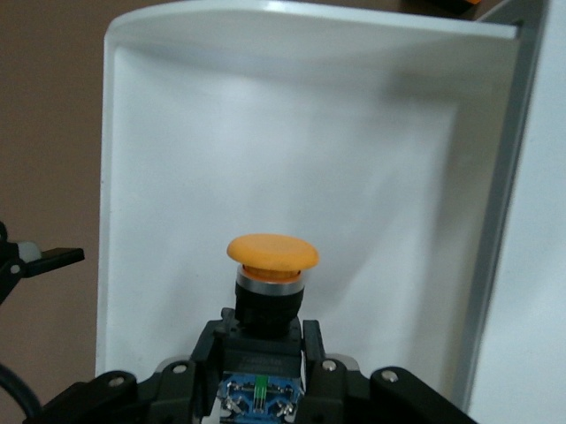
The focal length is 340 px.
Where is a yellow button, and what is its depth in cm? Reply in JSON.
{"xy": [274, 256], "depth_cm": 13.9}
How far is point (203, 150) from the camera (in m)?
0.20
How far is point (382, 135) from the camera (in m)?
0.20
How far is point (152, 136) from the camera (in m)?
0.20
